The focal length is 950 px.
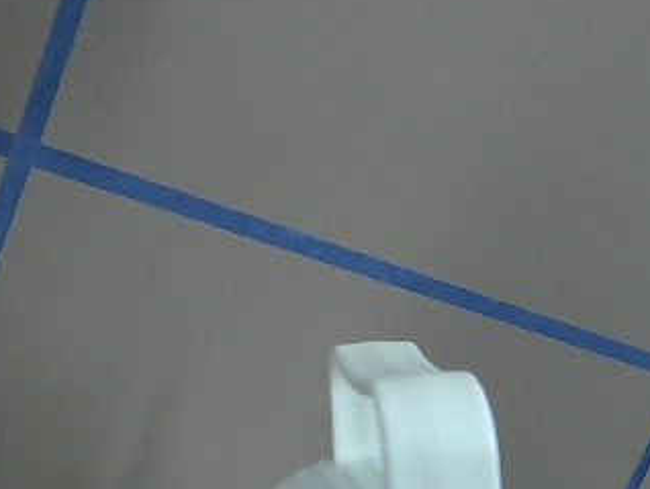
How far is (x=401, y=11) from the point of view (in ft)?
1.354

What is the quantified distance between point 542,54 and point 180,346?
0.211 meters

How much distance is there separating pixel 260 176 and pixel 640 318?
23.7 centimetres

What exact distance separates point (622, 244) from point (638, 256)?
0.014m

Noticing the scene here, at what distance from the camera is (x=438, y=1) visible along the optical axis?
41.9 cm

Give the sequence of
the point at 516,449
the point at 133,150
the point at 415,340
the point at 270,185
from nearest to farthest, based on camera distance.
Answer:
the point at 133,150 < the point at 270,185 < the point at 415,340 < the point at 516,449

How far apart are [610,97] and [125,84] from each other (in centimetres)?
23.5

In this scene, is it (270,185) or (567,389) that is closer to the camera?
(270,185)

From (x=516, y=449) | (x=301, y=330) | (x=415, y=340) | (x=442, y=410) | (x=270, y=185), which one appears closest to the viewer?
(x=442, y=410)

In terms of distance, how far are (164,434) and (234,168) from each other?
12.5cm

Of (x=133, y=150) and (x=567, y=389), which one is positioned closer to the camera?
(x=133, y=150)

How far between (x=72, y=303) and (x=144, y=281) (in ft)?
0.104

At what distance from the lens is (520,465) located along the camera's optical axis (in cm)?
52.1

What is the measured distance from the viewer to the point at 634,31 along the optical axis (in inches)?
18.38

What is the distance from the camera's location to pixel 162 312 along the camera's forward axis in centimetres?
40.6

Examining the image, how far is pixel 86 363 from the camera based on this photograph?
0.398 m

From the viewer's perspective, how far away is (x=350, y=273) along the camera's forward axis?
0.441 meters

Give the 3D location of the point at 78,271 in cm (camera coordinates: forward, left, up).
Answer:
(38.5, 10.1, -1.1)

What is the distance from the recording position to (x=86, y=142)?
0.371 metres

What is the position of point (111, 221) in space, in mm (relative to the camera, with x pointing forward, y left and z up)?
(385, 88, 9)

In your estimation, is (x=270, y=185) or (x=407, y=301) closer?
(x=270, y=185)

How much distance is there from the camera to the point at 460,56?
431 millimetres

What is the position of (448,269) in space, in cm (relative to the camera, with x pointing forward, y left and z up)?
(46.3, -5.8, -1.2)
